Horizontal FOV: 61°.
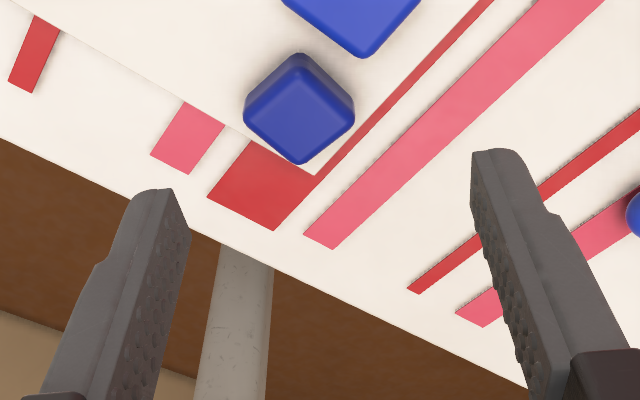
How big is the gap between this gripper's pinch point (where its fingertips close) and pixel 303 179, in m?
0.231

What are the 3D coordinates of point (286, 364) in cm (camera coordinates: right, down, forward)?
(-11.3, 55.6, 183.8)

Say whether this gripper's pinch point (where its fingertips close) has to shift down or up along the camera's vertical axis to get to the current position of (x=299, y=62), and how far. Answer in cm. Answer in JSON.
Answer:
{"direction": "up", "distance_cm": 7.2}

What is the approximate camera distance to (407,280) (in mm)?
433

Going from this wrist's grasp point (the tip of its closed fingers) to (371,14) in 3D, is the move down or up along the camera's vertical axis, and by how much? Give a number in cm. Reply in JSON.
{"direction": "up", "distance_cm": 8.8}

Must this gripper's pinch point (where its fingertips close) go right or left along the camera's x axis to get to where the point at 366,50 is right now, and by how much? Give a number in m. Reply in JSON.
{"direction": "right", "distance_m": 0.023}

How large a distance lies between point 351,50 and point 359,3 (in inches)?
0.97

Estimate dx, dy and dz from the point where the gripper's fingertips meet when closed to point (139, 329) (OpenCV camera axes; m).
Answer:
(-0.035, 0.025, -0.028)

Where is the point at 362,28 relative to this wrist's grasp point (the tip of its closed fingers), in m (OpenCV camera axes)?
(0.020, -0.082, 0.134)

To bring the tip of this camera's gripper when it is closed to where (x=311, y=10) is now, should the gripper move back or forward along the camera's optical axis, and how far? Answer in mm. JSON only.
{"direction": "forward", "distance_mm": 128}

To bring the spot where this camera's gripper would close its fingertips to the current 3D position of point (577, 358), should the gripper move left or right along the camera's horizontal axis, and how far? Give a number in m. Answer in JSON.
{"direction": "right", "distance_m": 0.037}

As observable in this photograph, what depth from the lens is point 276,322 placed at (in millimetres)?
1684

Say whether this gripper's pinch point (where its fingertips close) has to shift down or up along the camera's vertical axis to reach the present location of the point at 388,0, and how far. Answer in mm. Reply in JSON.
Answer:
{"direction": "up", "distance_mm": 93}

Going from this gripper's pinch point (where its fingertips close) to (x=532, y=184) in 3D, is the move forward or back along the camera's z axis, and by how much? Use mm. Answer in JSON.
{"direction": "back", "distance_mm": 20}

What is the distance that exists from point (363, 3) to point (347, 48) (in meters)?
0.025

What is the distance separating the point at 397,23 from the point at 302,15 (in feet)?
0.152

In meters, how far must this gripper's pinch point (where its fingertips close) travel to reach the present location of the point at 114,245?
0.048

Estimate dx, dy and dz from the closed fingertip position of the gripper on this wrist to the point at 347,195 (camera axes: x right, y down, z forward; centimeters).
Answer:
(1.8, -0.2, 23.9)

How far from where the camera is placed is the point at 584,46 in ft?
0.996

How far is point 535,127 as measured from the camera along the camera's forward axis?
339 millimetres
